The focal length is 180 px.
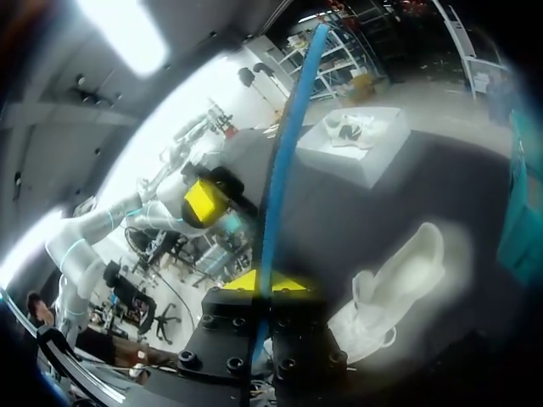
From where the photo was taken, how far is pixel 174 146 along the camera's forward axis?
1204 millimetres

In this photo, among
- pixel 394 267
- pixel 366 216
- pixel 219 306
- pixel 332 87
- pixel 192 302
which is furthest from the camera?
pixel 332 87

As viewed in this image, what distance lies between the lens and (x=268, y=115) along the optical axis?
4.307 m

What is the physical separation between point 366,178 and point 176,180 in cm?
45.4

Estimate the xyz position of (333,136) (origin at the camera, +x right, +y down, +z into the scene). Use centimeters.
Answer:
(26.6, -27.4, 64.2)

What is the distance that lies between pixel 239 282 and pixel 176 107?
4.617 metres

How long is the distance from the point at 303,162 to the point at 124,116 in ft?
15.339

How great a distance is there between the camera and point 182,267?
8.901 ft

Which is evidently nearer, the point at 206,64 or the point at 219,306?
the point at 219,306

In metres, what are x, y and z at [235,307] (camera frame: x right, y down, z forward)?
(-0.013, 0.044, 0.068)

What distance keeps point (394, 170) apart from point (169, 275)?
12.415 feet

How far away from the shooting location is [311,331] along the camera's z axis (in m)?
0.060

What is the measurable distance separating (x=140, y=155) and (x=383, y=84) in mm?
5347

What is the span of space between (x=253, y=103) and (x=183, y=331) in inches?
191.87

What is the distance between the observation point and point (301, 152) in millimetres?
661

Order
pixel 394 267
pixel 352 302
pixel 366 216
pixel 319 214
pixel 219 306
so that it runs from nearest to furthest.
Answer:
pixel 219 306, pixel 394 267, pixel 352 302, pixel 366 216, pixel 319 214

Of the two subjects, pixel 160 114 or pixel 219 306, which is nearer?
pixel 219 306

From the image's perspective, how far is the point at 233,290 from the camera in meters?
0.079

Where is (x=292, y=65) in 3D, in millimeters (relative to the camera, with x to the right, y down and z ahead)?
(734, -3936, 3866)

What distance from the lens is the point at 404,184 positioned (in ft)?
1.154

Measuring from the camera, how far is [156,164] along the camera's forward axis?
3.592m

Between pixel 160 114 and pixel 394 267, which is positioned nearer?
pixel 394 267

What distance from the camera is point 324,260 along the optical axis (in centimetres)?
39.6
